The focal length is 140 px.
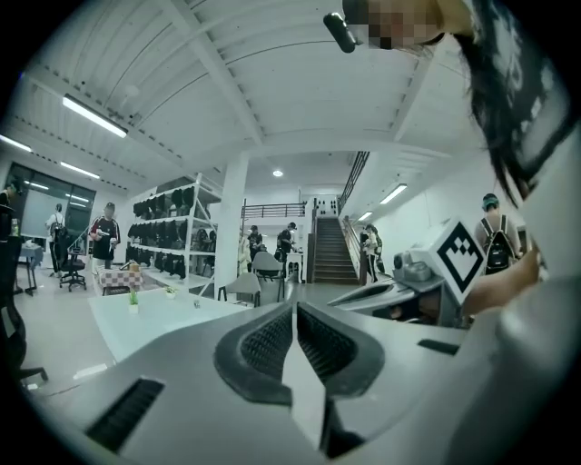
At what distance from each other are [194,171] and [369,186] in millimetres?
4199

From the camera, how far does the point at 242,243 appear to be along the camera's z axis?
2185 mm

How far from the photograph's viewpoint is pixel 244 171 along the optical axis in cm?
208.3

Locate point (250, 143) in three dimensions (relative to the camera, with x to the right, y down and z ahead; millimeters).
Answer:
(-693, -1501, 1984)

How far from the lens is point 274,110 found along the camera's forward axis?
1.469 metres

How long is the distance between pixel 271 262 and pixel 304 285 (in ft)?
5.130

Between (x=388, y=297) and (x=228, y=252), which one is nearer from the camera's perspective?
(x=388, y=297)

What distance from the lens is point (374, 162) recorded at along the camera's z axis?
223.8 centimetres

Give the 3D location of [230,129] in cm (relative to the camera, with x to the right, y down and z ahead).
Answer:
(-98.2, -165.6, 176.3)

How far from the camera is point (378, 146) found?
1.647 metres

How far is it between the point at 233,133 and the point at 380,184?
136.16 inches

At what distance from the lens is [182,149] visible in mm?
2006

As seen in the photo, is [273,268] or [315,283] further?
[315,283]

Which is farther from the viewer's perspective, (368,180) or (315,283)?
(315,283)

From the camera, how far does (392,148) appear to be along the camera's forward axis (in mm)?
1608

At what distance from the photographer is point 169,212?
166.1cm

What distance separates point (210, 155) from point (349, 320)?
3.099 meters
